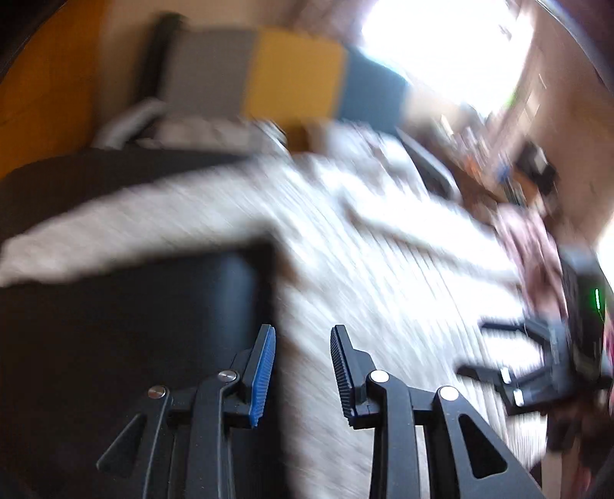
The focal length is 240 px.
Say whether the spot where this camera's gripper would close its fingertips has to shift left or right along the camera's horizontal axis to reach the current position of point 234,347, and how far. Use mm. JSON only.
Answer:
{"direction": "left", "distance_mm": 41}

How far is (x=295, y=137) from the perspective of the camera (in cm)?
93.2

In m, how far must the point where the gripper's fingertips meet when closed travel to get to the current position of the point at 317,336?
0.022

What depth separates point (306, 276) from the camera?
0.586 ft

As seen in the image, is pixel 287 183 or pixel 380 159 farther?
pixel 380 159

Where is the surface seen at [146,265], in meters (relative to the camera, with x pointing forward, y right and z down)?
(0.156, -0.122, -0.002)

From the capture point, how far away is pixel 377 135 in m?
0.889

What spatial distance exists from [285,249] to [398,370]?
128 mm

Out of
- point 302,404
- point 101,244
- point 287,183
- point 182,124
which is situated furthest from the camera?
point 182,124

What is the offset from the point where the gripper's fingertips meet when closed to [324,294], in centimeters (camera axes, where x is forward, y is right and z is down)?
(4.1, 1.6, -1.5)

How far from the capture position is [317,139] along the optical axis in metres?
0.806

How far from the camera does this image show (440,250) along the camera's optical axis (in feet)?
0.876

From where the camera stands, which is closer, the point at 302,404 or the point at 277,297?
the point at 302,404

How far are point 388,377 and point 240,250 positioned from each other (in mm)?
151

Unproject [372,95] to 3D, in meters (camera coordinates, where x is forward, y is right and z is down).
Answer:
(0.850, 0.323, -0.805)

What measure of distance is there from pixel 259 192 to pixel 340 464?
249mm

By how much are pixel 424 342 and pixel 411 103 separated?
1565 mm

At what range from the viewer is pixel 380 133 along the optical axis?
3.216 feet

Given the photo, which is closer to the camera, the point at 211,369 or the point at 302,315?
the point at 211,369

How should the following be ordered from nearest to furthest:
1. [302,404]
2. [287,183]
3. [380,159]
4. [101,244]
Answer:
1. [302,404]
2. [101,244]
3. [287,183]
4. [380,159]

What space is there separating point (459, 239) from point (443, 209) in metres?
0.091

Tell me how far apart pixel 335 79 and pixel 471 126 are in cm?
124.1

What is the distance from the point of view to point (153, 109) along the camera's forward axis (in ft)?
2.121

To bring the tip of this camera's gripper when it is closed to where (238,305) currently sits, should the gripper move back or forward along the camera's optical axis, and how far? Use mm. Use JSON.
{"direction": "forward", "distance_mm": 26}

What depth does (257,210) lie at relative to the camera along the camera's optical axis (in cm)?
22.2

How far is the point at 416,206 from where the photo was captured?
330 mm

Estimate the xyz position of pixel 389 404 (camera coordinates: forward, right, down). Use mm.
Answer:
(62, 27, 43)
